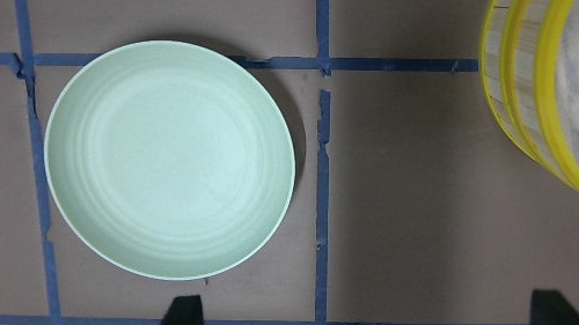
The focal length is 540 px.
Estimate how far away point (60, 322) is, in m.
0.49
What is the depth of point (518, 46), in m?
0.36
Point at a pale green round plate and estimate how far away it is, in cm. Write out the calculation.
Pixel: (170, 160)
Opposite edges: (45, 160), (294, 160)
Span in the image = 294 - 45 = 249 px
Physical span ~ 20.3 cm
Distance = focal length * physical span / span in the image = 540 * 20.3 / 249 = 44.0 cm
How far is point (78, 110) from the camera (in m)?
0.44
